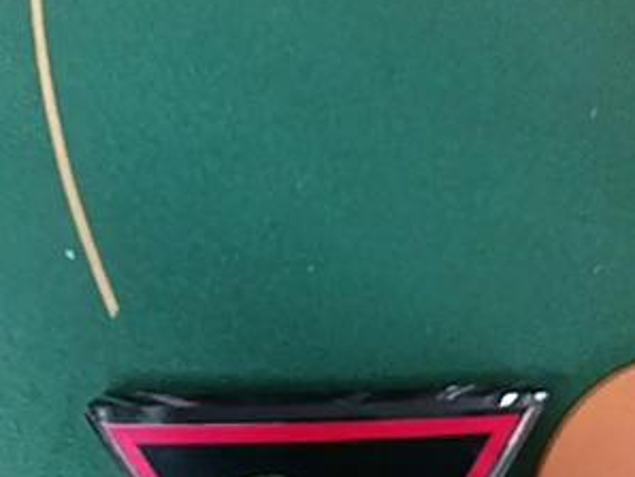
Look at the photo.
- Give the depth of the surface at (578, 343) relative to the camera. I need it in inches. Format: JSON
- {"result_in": 4.4}
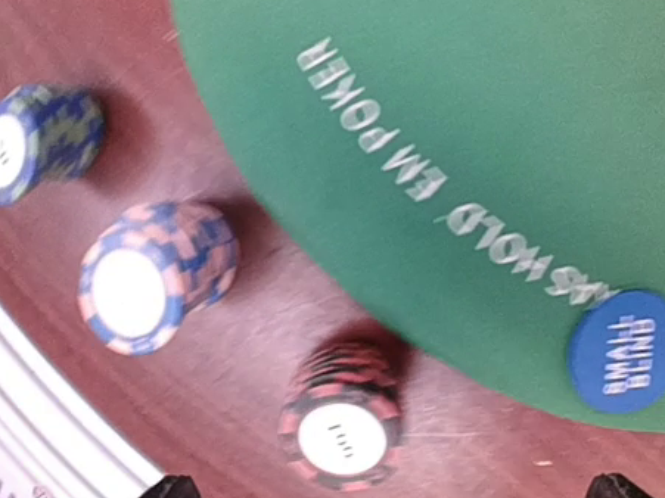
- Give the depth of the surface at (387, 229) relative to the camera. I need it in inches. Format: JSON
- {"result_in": 7.0}
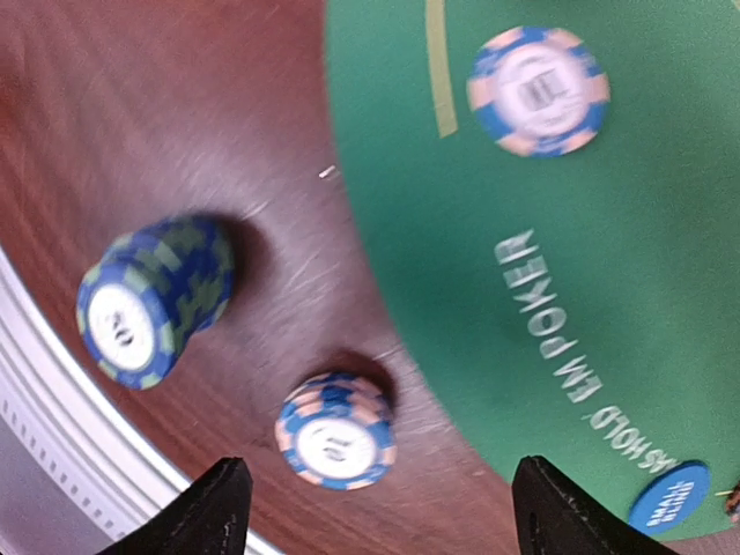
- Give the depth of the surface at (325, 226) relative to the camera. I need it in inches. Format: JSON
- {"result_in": 5.1}
